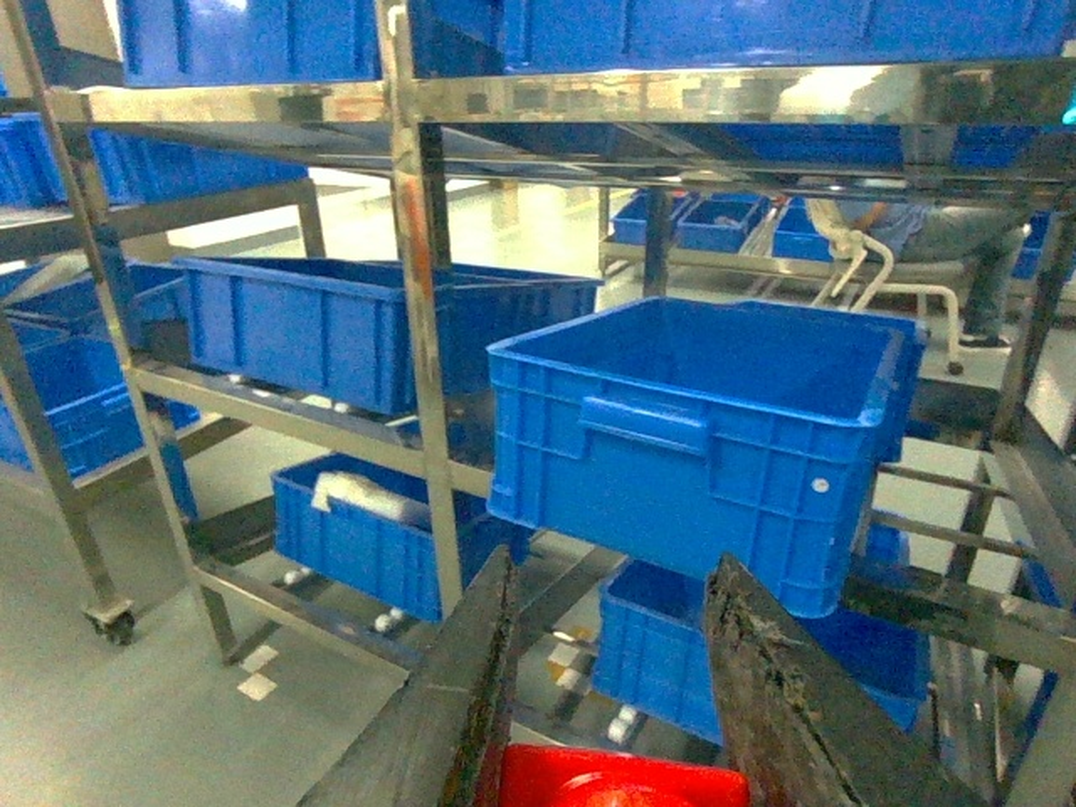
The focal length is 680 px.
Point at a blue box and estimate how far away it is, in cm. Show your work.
Location: (715, 432)
Edge pixels: (491, 367), (870, 479)
Size in the image = sqrt((870 - 491)^2 + (479 - 367)^2) = 395 px
Actual size ≈ 32.7 cm
Depth = focal length * actual size / size in the image = 680 * 32.7 / 395 = 56.3 cm
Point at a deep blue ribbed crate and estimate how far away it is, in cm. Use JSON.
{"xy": [311, 327], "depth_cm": 95.1}
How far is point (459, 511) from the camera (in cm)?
85.9
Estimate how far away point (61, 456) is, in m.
1.287
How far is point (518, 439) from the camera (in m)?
0.612
